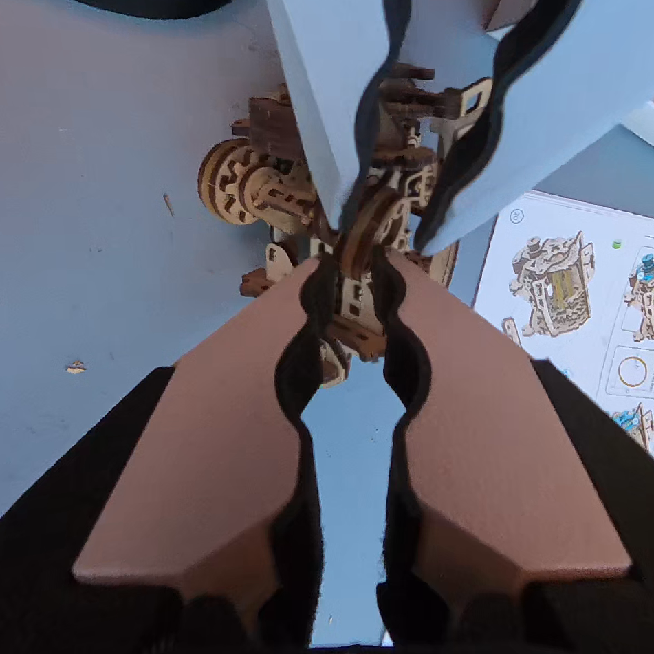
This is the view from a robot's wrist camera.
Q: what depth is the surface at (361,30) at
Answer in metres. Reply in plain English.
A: It's about 0.083 meters away.
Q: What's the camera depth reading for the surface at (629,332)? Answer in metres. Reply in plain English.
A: It's 0.270 meters away.
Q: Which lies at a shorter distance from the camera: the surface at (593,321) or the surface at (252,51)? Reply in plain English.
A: The surface at (252,51) is nearer.
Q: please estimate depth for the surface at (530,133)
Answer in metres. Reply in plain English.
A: It's roughly 0.089 meters from the lens.
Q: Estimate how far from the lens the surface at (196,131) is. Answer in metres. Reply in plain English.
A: I'd say 0.202 meters.
